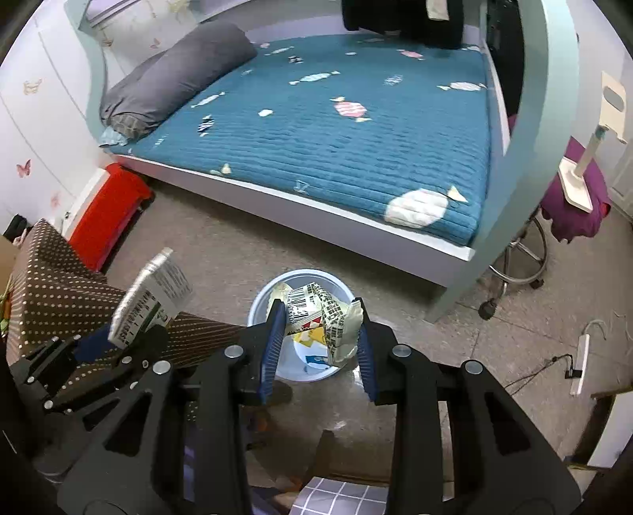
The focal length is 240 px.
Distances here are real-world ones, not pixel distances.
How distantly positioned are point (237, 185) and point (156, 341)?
46.3 cm

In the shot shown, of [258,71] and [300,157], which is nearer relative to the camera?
[300,157]

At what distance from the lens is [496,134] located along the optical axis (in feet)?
1.136

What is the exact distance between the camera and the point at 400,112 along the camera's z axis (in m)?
0.495

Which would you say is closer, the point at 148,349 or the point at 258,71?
the point at 148,349

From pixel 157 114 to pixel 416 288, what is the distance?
1.278 metres

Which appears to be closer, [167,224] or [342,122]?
[342,122]

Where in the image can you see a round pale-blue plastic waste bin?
(260, 306)

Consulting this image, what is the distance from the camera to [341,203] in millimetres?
416

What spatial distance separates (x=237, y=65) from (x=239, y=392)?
4.825 ft

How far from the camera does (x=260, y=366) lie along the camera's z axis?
7.4 centimetres

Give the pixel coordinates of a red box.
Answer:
(107, 214)

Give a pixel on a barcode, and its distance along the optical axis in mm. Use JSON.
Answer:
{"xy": [300, 304], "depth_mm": 117}

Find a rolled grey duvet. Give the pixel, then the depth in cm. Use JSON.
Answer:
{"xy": [174, 74], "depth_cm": 79.7}

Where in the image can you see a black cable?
(569, 373)

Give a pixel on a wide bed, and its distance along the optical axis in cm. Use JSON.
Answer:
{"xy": [355, 130], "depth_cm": 48.7}

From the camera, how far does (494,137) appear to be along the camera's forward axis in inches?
14.38

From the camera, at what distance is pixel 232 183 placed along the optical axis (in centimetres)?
53.9

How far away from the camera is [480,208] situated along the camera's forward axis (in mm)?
326

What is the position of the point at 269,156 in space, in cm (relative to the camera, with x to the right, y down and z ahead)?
(-10.9, -19.2, 50.7)

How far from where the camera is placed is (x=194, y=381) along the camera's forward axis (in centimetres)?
6.5

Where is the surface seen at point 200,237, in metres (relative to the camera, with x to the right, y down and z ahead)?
(-0.536, -0.031, 1.018)

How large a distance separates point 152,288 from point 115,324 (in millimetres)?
37
